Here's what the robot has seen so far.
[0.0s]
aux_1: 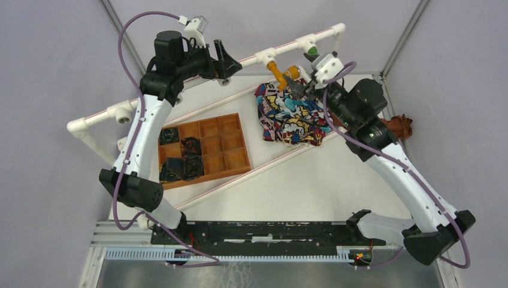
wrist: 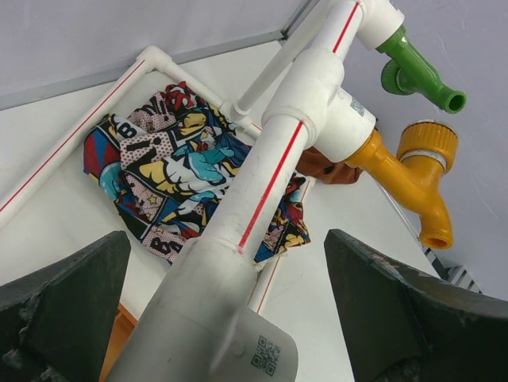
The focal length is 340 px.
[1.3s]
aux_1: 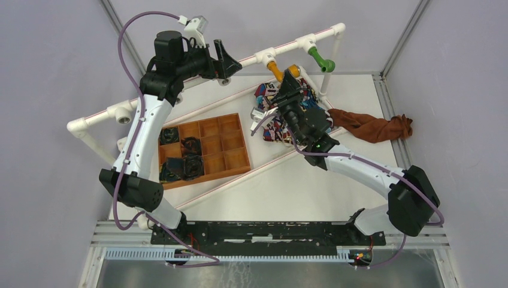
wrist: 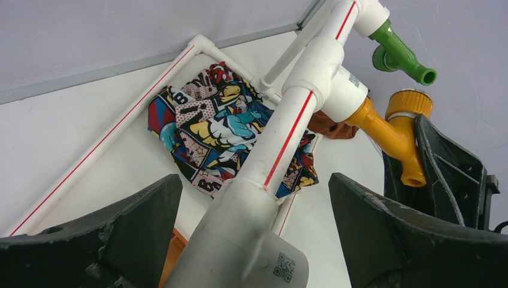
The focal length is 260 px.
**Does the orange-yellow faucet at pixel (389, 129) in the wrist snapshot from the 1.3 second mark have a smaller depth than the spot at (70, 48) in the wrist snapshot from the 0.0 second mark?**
Yes.

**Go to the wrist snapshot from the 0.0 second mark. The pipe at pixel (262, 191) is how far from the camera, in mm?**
160 millimetres.

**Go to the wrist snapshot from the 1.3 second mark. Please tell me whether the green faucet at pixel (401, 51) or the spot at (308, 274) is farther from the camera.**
The green faucet at pixel (401, 51).

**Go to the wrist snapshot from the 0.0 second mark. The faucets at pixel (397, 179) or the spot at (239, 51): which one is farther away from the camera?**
The spot at (239, 51).

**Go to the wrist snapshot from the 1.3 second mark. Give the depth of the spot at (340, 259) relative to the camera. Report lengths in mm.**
599 millimetres.

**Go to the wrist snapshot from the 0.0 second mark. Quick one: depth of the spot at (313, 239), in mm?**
668 millimetres.

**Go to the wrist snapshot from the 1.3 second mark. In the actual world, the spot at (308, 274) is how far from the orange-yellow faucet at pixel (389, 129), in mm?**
144 millimetres.

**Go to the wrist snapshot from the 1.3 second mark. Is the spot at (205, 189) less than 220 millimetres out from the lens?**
No.

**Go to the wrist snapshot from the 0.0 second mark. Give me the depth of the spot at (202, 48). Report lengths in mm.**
719 millimetres.

